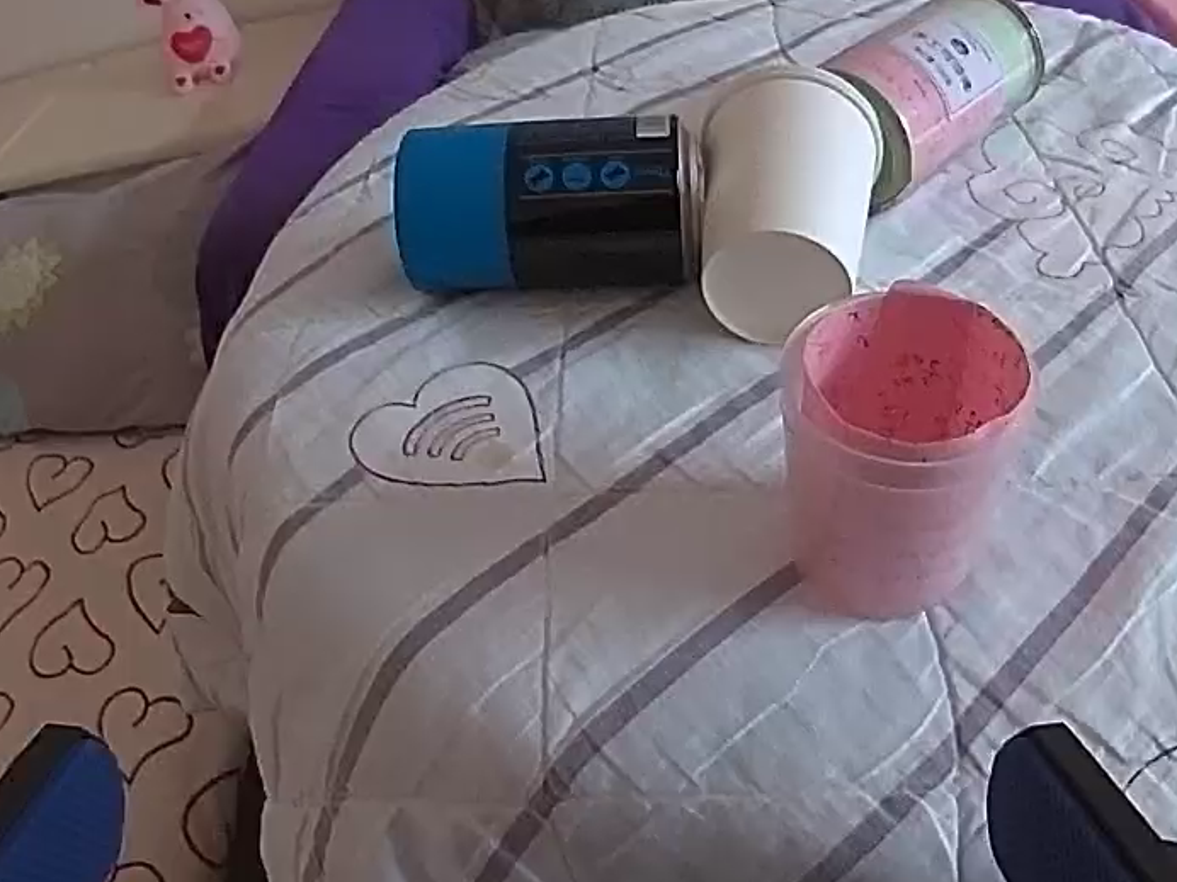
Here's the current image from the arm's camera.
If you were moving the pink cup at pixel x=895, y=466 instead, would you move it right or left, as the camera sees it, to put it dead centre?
left
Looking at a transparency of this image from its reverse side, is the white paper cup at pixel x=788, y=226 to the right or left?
left
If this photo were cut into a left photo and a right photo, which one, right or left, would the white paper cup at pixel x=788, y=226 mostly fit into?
right
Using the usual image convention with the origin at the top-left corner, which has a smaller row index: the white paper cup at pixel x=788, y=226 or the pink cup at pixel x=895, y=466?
the white paper cup
